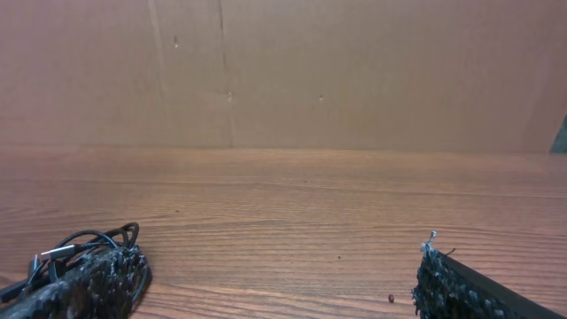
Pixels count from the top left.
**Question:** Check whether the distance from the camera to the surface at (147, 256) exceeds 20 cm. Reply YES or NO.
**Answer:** YES

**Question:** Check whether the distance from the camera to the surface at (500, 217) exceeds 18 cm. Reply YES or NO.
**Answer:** YES

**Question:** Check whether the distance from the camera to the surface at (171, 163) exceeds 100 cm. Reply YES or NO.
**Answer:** NO

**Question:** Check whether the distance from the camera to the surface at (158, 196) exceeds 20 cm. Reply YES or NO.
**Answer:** YES

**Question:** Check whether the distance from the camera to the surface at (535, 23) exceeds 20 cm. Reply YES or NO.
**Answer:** YES

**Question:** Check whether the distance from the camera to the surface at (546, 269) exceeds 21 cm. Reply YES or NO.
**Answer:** YES

